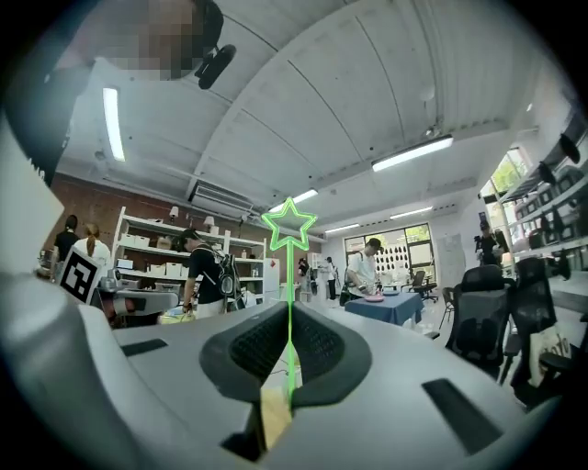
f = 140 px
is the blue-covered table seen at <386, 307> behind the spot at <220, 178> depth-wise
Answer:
Nope
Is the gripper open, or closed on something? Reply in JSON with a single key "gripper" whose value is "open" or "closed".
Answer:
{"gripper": "closed"}
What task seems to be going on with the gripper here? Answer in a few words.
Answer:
Holding up a green star wand
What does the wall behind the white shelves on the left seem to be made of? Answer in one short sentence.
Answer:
It seems to be made of reddish-brown brick.
